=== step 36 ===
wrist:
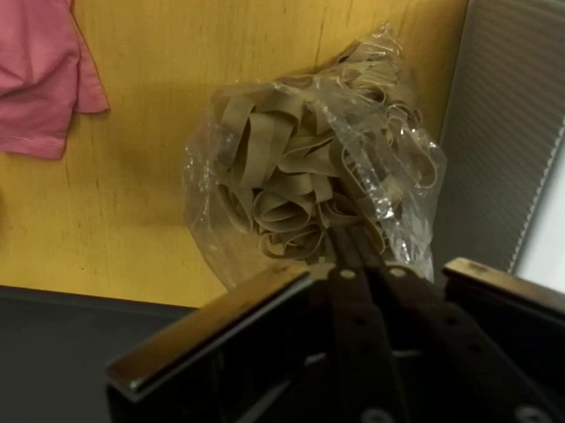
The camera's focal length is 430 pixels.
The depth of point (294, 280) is 4.6 in.
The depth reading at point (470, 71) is 13.2 in.
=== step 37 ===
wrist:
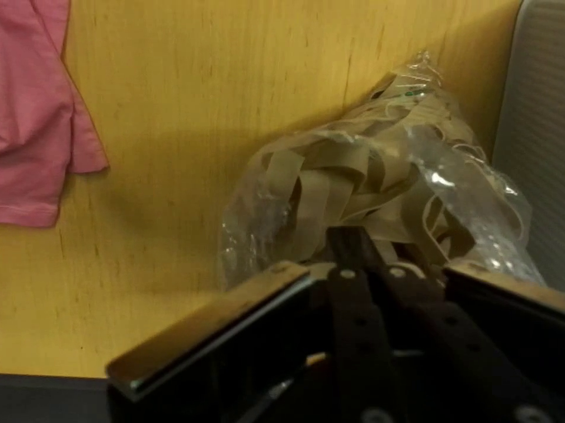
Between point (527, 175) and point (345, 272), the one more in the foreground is point (345, 272).
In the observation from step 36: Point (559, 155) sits 9.3 in from the camera.
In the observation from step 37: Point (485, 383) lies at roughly 3.3 in from the camera.
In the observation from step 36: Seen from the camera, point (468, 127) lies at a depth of 13.3 in.
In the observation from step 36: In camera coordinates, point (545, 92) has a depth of 9.6 in.
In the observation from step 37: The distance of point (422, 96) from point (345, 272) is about 7.6 in.
